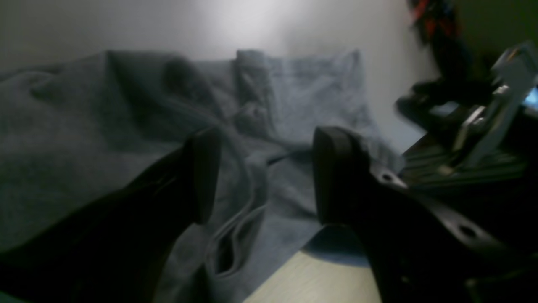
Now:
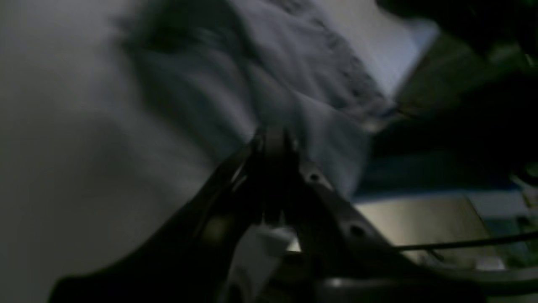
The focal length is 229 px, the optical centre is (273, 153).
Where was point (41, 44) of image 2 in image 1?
[43, 43]
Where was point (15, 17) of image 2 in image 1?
[30, 13]
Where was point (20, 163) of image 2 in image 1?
out of view
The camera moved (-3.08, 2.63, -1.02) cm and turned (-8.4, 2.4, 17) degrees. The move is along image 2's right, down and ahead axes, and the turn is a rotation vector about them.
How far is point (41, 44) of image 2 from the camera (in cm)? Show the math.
In image 1: (43, 43)
Lens distortion: too large to triangulate
Depth by eye ≈ 15.1 cm
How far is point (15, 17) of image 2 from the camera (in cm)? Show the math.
In image 1: (30, 13)
Lens distortion: too large to triangulate
Depth by eye ≈ 14.7 cm
